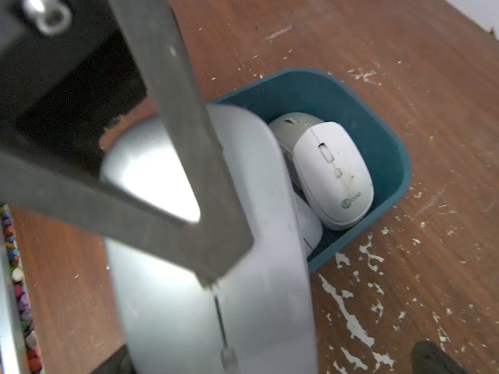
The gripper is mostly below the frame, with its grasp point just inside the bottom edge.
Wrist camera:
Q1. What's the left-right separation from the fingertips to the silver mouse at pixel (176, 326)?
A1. Left: 1 inch.

